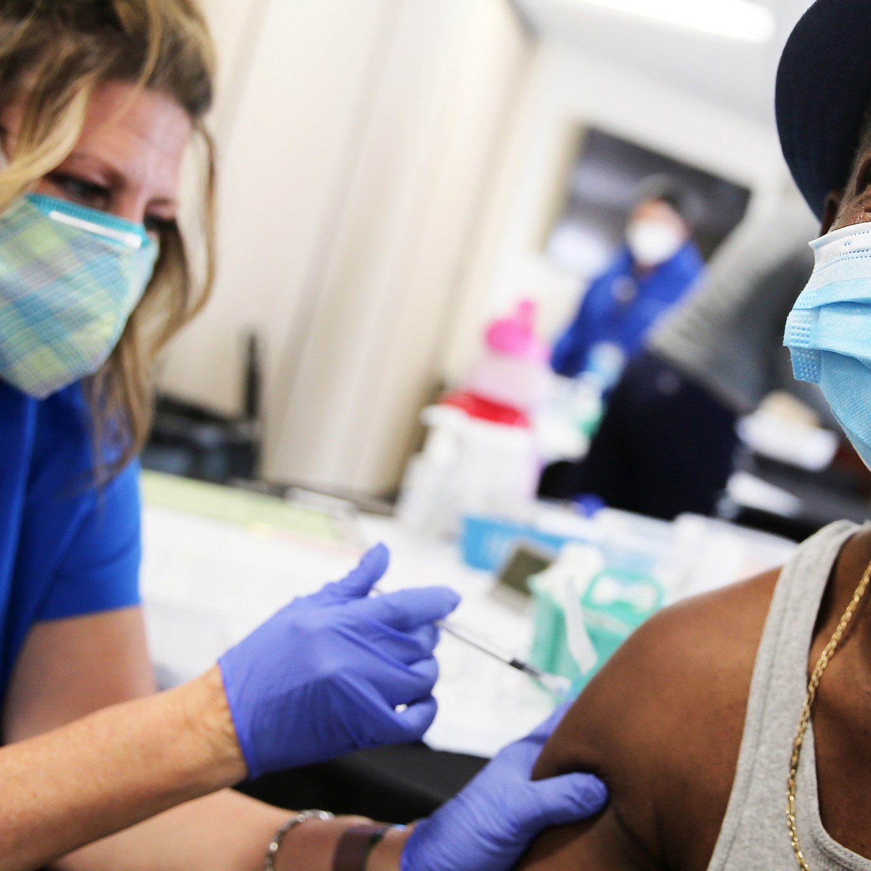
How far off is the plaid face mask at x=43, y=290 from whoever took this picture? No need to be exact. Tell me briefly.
It's roughly 816 mm from the lens.
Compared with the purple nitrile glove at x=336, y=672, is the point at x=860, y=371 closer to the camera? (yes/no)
Yes
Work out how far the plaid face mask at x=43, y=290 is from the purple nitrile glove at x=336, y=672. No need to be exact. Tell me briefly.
Somewhere around 303 mm.
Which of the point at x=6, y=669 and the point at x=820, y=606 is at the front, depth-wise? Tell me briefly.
That would be the point at x=820, y=606.
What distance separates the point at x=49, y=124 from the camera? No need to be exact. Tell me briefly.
Looks like 815 mm.
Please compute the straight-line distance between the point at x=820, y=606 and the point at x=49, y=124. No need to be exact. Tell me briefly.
Best guess: 536 mm.
